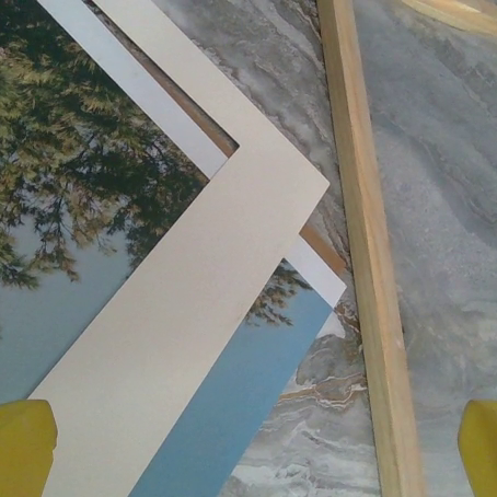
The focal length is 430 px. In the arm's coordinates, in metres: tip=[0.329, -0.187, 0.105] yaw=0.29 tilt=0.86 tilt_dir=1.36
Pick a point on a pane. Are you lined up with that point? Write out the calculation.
Pane: at (39, 185)
Going straight down, the gripper lands at: (147, 407)
Offset right in the picture ≈ -0.048 m
Offset up in the picture ≈ 0.082 m
Picture right, in the arm's axes = (cos(yaw), sin(yaw)) = (cos(0.29), sin(0.29)) = (0.958, 0.286)
Picture up, in the arm's axes = (-sin(yaw), cos(yaw)) = (-0.286, 0.958)
Move = offset right · picture right + offset up · picture up = -0.048 · (0.958, 0.286) + 0.082 · (-0.286, 0.958) = (-0.069, 0.065) m
New position = tip + move = (0.329, -0.187) + (-0.069, 0.065) = (0.260, -0.122) m
Distance to move = √((-0.069)² + 0.065²) = 0.095 m
Lined up (within 0.02 m)? 0.095 ≥ 0.02, so no
